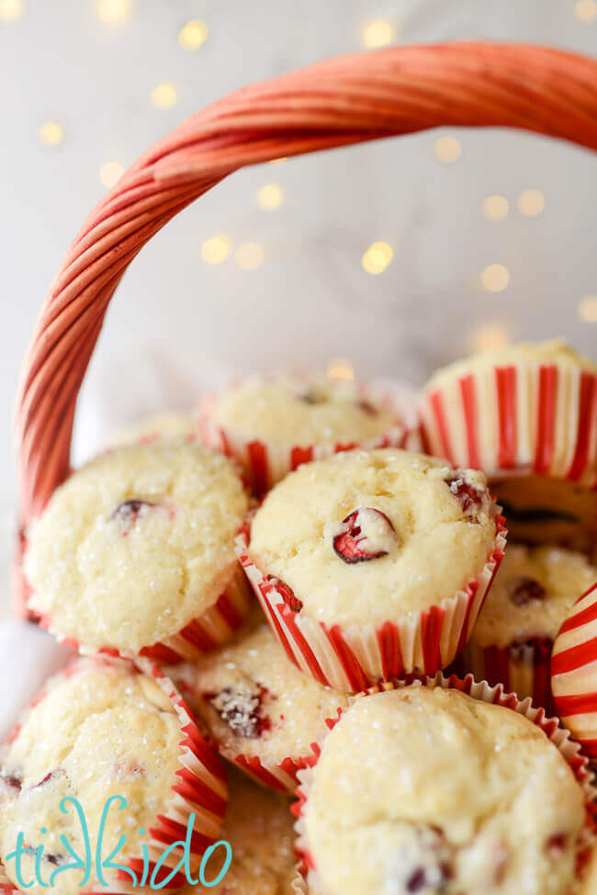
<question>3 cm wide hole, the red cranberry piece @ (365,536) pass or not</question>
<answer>Yes</answer>
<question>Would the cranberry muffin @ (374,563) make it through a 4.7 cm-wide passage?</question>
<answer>No</answer>
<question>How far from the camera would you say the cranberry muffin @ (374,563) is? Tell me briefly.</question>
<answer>Approximately 27.1 cm.</answer>
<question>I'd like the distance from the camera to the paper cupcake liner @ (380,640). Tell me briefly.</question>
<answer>Around 26.6 cm.</answer>
